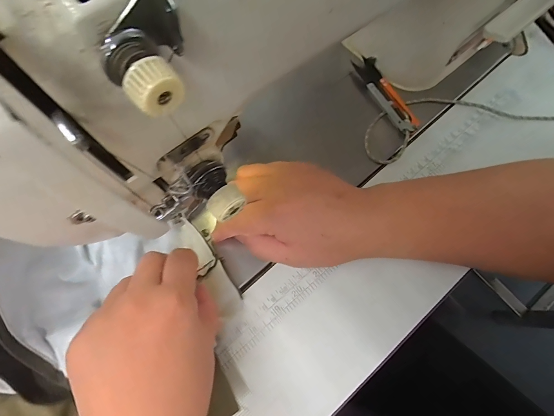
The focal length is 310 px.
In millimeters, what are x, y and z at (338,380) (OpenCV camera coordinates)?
(53, 148, 266)

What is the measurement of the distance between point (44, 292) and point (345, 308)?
25.2 centimetres

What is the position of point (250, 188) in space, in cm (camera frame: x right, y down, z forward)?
(-2.1, -1.6, 24.1)

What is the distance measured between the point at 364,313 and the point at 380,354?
0.131 ft

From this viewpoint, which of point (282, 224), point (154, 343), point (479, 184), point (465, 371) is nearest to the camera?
point (154, 343)

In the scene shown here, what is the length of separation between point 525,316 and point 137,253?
0.972 m

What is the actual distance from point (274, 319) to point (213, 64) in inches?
8.28

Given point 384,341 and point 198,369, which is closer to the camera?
point 198,369

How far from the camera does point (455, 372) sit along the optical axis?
0.373 m

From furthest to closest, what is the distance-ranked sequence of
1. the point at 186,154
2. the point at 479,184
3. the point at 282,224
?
the point at 479,184, the point at 282,224, the point at 186,154

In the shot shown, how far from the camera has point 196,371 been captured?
186 millimetres

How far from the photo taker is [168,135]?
0.433 feet

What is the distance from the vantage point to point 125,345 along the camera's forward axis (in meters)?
0.174

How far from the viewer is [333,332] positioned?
0.271 meters

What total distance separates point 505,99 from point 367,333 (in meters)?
0.274

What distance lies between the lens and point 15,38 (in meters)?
0.080

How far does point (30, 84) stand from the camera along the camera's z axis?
8.8 cm

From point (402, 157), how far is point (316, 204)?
5.09 inches

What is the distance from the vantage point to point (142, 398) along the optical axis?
163 millimetres

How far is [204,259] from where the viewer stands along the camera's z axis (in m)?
0.273

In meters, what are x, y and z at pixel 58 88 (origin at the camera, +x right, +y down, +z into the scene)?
(-0.066, -0.036, 0.092)

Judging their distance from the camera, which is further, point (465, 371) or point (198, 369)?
point (465, 371)

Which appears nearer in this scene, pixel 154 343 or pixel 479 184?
pixel 154 343
